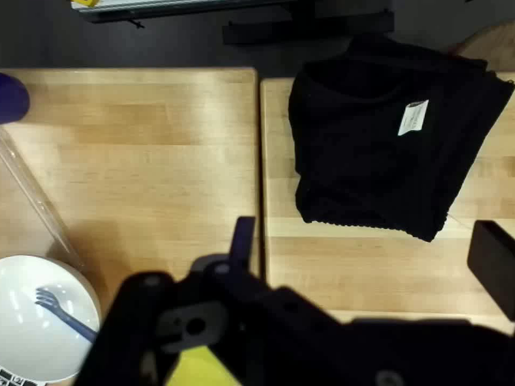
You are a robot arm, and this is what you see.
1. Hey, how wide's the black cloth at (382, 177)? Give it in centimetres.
22.4 centimetres.
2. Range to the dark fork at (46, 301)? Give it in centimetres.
53.8 centimetres.
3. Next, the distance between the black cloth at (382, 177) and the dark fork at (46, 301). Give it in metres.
0.477 metres.
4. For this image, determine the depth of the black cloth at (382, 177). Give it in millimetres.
450 millimetres.
